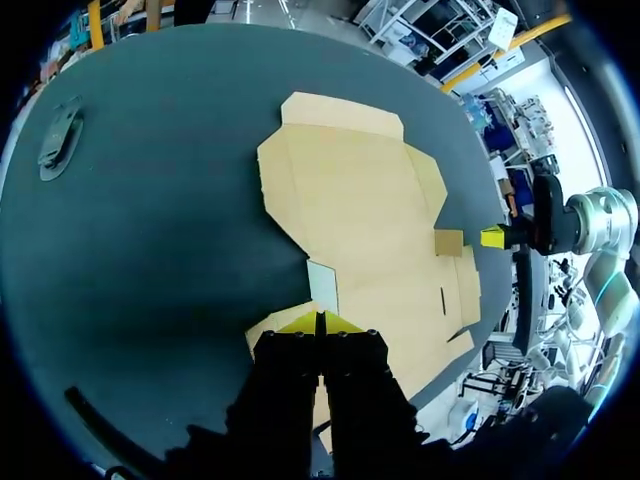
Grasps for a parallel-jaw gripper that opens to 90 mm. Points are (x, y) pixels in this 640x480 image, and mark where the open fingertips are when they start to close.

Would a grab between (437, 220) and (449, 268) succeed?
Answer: Yes

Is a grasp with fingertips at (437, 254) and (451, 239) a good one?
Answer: Yes

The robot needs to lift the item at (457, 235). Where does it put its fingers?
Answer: [[441, 217], [445, 272]]

